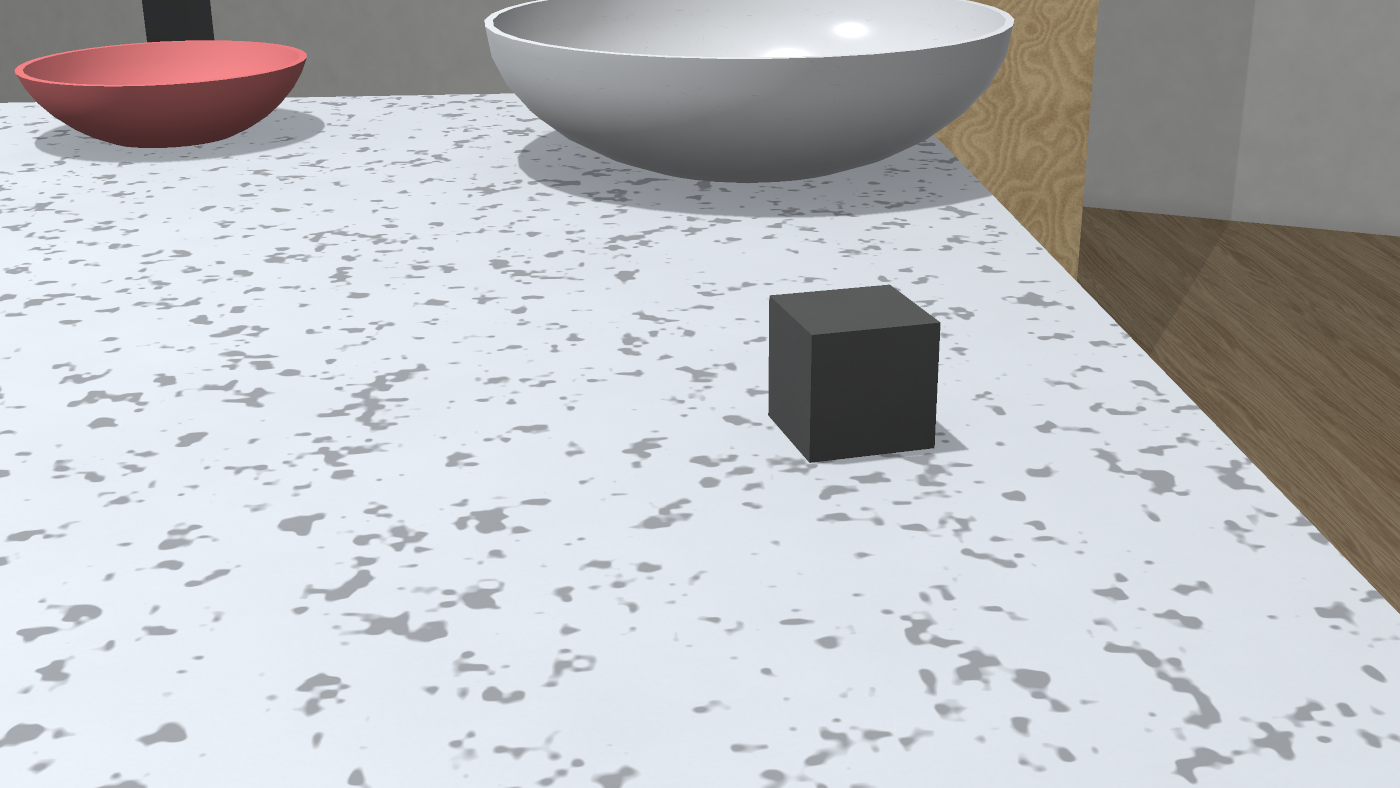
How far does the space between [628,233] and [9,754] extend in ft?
0.975

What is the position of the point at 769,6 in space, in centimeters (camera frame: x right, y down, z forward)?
(2.9, -16.0, 67.3)

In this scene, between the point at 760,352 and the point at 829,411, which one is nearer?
the point at 829,411

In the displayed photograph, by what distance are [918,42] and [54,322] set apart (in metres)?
0.354

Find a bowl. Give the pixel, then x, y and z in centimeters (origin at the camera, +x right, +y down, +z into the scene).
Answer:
(164, 103), at (-19.6, -10.6, 59.6)

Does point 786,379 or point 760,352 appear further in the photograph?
point 760,352

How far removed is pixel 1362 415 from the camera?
8.866ft

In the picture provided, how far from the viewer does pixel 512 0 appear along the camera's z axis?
176.39 inches

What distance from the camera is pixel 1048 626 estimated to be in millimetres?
270

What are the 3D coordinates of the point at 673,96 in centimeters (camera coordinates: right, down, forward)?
(-0.8, -9.3, 50.9)

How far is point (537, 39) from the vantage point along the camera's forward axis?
627 millimetres

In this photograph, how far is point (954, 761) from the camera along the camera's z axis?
234 mm

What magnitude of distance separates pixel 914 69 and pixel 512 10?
0.173 m

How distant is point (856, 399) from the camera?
1.093 feet

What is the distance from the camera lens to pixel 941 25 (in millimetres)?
634

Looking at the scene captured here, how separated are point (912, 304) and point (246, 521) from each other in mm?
142

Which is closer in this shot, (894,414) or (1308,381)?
(894,414)

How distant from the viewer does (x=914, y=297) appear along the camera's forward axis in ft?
1.448
